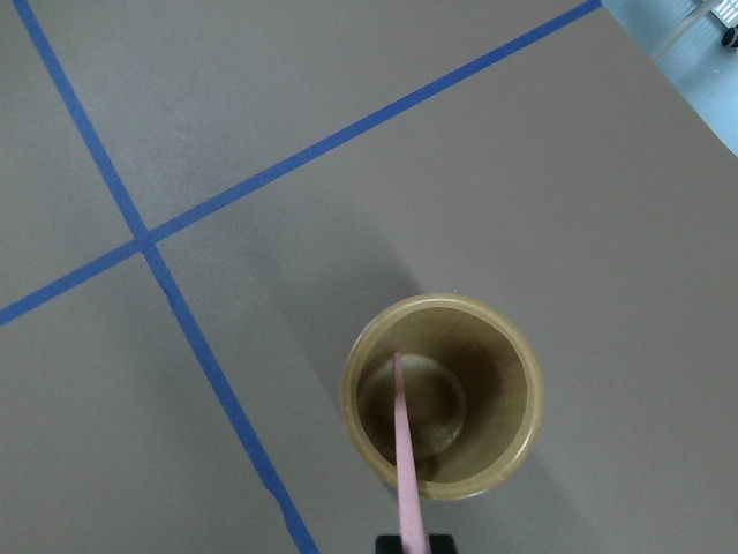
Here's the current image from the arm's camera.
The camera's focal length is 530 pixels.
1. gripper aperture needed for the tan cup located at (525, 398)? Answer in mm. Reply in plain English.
The estimated width of the tan cup located at (525, 398) is 82 mm.
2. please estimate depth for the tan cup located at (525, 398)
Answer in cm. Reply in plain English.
From where the picture was taken, the tan cup located at (525, 398) is about 22.2 cm away.
